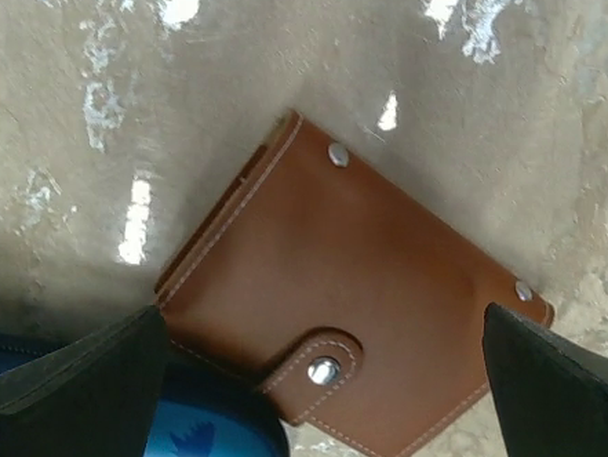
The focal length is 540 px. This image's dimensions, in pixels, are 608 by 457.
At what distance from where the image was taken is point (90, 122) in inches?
5.75

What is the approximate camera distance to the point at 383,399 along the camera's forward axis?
0.171 meters

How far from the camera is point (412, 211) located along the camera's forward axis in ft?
0.491

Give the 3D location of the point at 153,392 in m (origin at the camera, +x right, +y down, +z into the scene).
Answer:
(-0.038, 0.041, 0.136)

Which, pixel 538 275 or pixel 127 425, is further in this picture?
pixel 538 275

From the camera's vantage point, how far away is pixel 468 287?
0.515ft

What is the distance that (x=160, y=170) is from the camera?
0.500 feet

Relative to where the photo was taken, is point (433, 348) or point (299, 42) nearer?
point (299, 42)

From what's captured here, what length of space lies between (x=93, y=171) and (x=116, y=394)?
66mm

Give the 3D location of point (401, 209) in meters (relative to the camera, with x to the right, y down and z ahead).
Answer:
(0.027, -0.005, 0.149)

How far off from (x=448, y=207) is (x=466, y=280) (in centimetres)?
2.2

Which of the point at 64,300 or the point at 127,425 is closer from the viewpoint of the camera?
the point at 127,425

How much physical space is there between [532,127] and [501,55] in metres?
0.023

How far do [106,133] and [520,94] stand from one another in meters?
0.111

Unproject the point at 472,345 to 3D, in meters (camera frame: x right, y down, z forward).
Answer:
(0.052, 0.036, 0.165)

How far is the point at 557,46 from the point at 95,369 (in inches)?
5.28

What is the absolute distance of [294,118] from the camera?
0.141 metres

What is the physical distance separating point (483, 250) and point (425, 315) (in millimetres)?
28

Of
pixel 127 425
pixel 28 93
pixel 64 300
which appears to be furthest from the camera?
pixel 64 300

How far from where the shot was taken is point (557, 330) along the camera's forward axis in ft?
0.592

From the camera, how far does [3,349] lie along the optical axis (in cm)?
14.7

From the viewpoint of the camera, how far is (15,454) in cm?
7.8

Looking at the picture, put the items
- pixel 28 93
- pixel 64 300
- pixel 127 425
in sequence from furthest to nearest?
1. pixel 64 300
2. pixel 28 93
3. pixel 127 425
